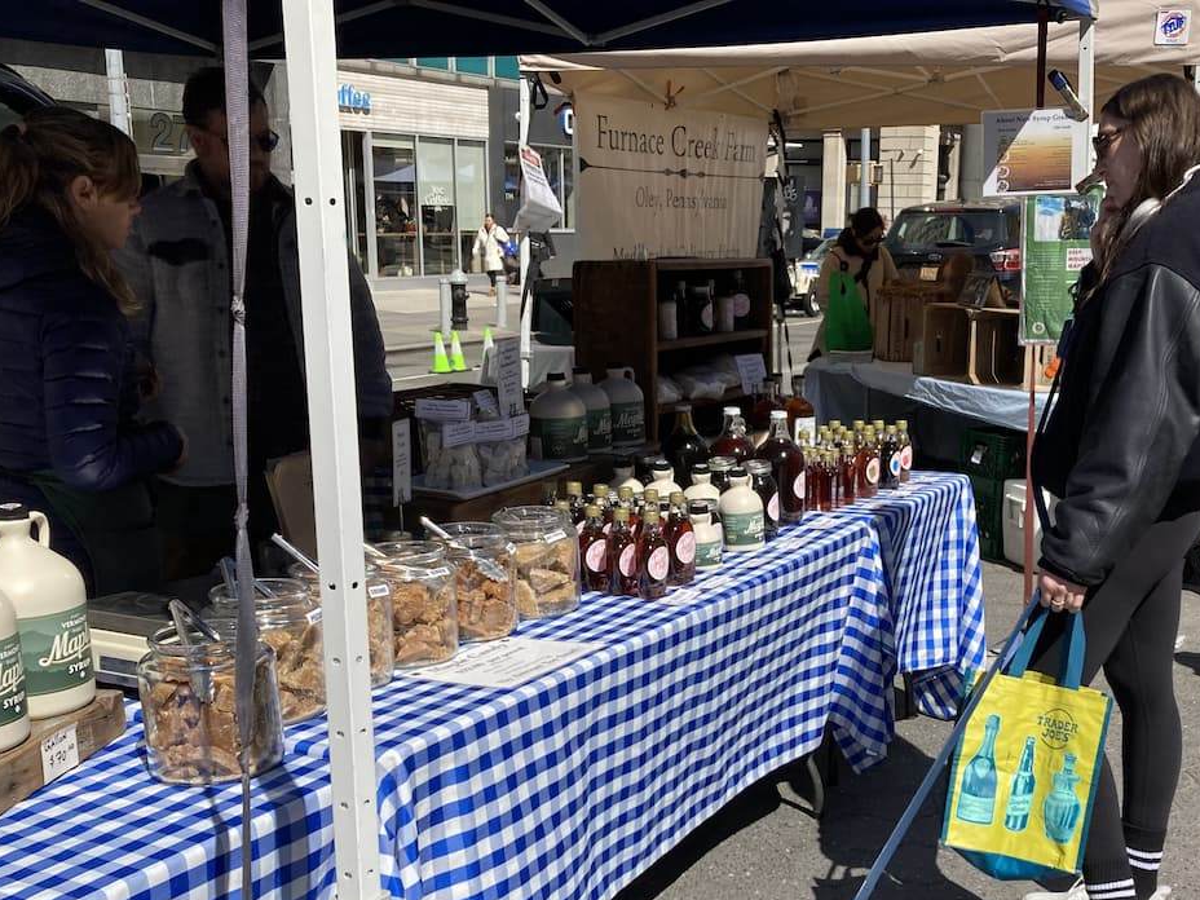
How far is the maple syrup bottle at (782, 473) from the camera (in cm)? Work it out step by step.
Opposite edges: (770, 415), (802, 517)
True span ≈ 31.1 cm
Span in pixels = √((802 - 770)² + (517 - 415)²) = 107 px
Focal length ≈ 1340 px
Depth = focal length · true span / span in pixels = 1340 · 31.1 / 107 = 389.5 cm
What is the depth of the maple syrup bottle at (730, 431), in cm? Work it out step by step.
Opposite edges: (737, 407), (737, 461)
True span ≈ 16.8 cm
Span in pixels = 461 - 407 = 54 px
Depth = focal length · true span / span in pixels = 1340 · 16.8 / 54 = 416.9 cm
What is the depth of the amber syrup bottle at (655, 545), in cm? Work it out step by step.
Opposite edges: (652, 503), (652, 599)
True span ≈ 22.5 cm
Span in pixels = 599 - 503 = 96 px
Depth = focal length · true span / span in pixels = 1340 · 22.5 / 96 = 314.1 cm
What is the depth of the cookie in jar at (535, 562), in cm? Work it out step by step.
Opposite edges: (526, 505), (559, 616)
True span ≈ 26.0 cm
Span in pixels = √((559 - 526)² + (616 - 505)²) = 116 px
Depth = focal length · true span / span in pixels = 1340 · 26.0 / 116 = 300.3 cm
